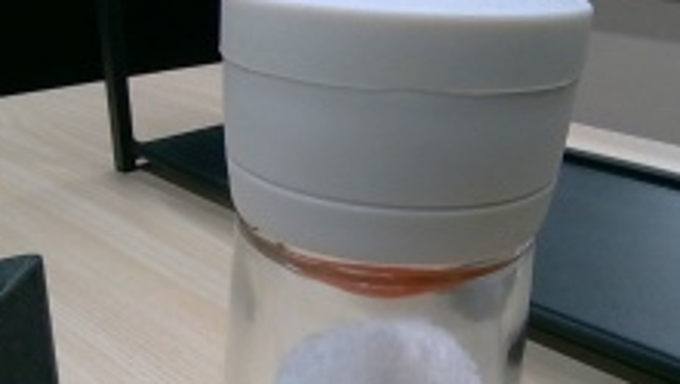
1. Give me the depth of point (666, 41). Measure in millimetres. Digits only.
1606
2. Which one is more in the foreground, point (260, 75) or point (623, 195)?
point (260, 75)
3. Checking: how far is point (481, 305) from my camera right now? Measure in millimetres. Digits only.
106
